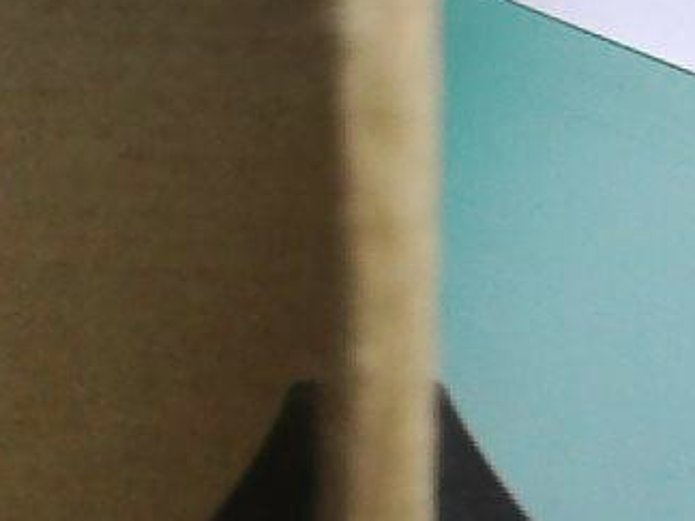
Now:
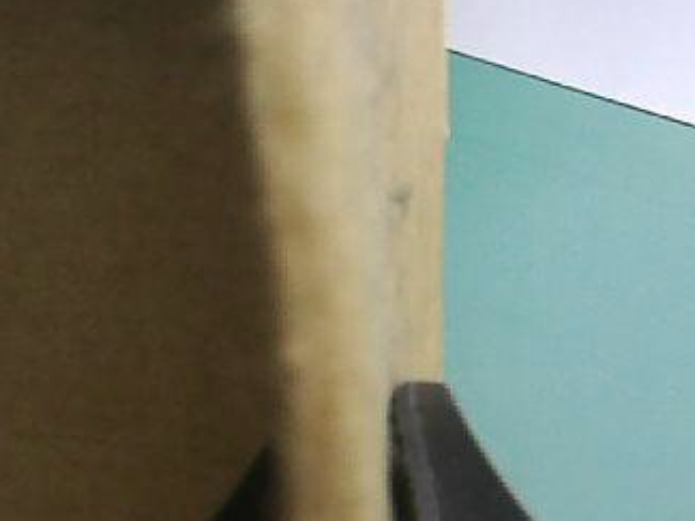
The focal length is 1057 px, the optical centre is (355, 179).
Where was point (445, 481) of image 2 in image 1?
on the gripper
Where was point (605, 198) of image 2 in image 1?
[616, 159]
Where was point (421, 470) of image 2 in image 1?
on the gripper
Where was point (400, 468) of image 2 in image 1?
on the gripper
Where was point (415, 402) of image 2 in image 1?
on the gripper
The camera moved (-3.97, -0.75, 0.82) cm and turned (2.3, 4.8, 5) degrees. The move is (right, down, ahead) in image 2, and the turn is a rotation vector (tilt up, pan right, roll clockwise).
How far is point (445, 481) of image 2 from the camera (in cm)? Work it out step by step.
Match in image 1: it moves with the camera, so can't triangulate
Depth ~ 9.5 cm
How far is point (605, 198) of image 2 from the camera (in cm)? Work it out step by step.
Match in image 1: (616, 159)
Lens distortion: small
Without the rotation = (616, 159) rotated by (-2.3, -4.8, -5) degrees = (523, 183)
Shift in x = 523 - 605 = -82 px
Pixels from centre = 523 - 355 = 168 px
Depth = (focal length * move right - pixels from centre * move ahead) / shift = (1057 * (-3.97) - 168 * 0.82) / (-82) = (-4196.29 - 137.76) / (-82) = -4334.05 / (-82) = 52.9 cm
